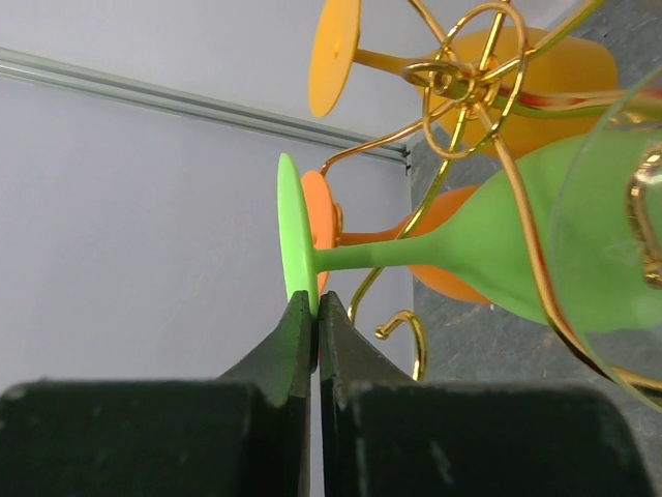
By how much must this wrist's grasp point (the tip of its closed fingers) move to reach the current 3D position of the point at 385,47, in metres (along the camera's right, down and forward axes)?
(0.081, -0.301, 0.482)

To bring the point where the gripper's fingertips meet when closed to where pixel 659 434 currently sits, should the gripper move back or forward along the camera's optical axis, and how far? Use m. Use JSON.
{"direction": "forward", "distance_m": 0.236}

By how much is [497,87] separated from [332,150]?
71.6cm

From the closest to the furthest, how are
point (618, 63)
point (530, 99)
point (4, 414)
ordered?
point (4, 414)
point (530, 99)
point (618, 63)

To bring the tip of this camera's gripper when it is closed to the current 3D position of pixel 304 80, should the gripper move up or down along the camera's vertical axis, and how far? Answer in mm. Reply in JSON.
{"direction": "up", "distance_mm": 284}

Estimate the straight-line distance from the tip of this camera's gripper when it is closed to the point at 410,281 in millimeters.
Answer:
684

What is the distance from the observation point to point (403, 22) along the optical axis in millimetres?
587

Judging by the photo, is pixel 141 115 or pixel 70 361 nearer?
pixel 70 361

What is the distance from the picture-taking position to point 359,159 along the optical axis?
886 millimetres

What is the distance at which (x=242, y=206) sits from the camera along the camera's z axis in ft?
2.513

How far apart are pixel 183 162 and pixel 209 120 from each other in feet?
0.303

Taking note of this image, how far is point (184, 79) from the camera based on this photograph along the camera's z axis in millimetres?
711

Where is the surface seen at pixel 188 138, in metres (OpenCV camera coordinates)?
(-0.242, -0.187, 0.754)

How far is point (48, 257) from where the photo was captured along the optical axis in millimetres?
631

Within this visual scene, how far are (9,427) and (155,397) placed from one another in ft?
0.034

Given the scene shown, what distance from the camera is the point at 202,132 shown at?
2.512 feet

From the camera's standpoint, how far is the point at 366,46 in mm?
630

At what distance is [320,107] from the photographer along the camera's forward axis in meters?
0.257

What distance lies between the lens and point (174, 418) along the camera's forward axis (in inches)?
1.28

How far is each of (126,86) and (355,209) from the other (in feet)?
1.457

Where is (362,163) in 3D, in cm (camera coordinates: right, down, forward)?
(6.2, -16.9, 88.7)

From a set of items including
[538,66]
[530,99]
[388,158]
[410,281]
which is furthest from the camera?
[388,158]

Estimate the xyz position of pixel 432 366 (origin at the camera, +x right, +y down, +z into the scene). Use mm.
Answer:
(157, 181, 692)

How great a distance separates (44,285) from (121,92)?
321 millimetres

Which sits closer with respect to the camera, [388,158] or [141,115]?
[141,115]
